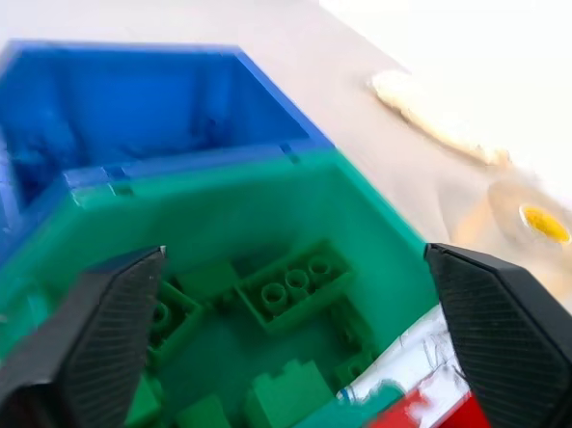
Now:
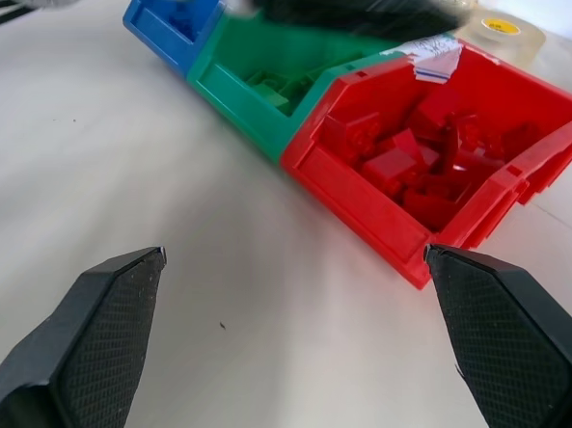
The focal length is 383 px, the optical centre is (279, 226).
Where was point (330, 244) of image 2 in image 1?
out of view
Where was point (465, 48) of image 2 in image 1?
hidden
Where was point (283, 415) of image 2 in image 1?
out of view
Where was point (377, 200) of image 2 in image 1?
out of view
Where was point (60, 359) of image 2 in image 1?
on the gripper
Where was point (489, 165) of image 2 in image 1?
out of view
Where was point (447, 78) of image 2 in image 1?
hidden
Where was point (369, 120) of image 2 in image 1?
out of view
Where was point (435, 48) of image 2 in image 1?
hidden
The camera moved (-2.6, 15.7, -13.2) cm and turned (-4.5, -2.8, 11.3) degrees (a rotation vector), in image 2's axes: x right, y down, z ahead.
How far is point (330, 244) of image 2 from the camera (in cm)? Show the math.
Same point in image 1: out of view, so can't triangulate
Depth by eye ~ 25.0 cm
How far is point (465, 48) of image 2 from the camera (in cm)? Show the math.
Same point in image 1: hidden, so can't triangulate
Depth by eye ~ 29.3 cm
